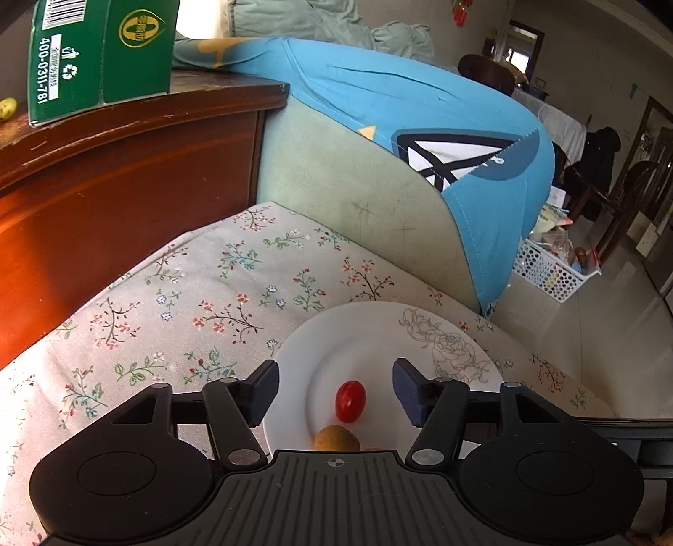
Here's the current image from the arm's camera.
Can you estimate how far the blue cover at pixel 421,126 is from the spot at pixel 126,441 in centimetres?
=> 30.3 centimeters
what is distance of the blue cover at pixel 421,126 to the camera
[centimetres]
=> 25.6 centimeters
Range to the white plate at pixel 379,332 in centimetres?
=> 27.1 centimeters
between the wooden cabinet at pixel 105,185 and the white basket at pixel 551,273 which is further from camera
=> the white basket
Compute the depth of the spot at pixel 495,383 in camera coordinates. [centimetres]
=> 24.5 centimeters
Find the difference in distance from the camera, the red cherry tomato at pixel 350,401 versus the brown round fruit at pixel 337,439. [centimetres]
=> 2.8 centimeters
